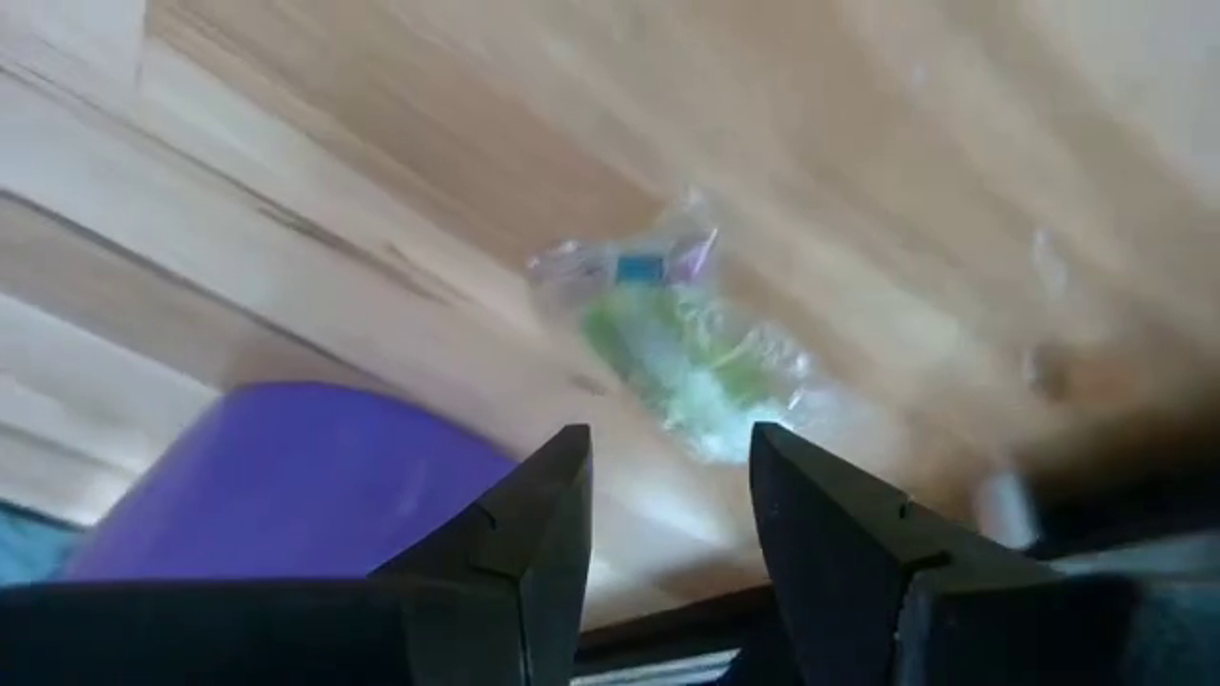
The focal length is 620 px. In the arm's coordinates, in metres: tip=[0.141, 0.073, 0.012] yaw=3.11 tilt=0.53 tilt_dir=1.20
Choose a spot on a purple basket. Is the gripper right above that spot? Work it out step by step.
Purple basket: at (288, 484)
Spot straight below the gripper: (695, 345)
Gap right in the picture ≈ -0.085 m
Gap up in the picture ≈ -0.032 m
Picture right, in the arm's axes = (cos(yaw), sin(yaw)) = (cos(3.11), sin(3.11)) = (-1.000, 0.032)
Picture up, in the arm's axes = (-sin(yaw), cos(yaw)) = (-0.032, -1.000)
Move = gap right × picture right + gap up × picture up = -0.085 × (-1.000, 0.032) + (-0.032) × (-0.032, -1.000) = (0.086, 0.029) m
New position = tip + move = (0.141, 0.073) + (0.086, 0.029) = (0.227, 0.102) m
Distance to move = √(0.086² + 0.029²) = 0.091 m
Lined up (within 0.02 m)? 0.091 ≥ 0.02, so no
